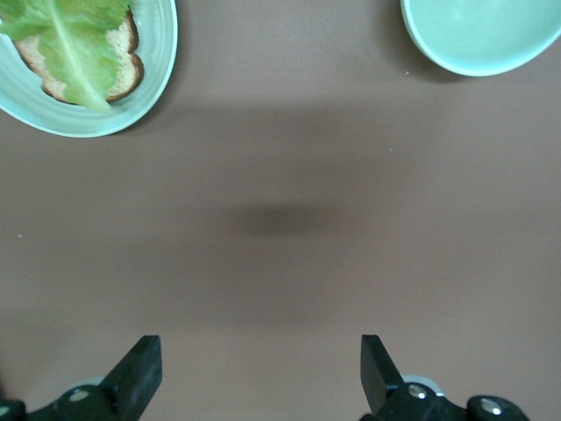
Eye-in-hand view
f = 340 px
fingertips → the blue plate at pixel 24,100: 0.32 m
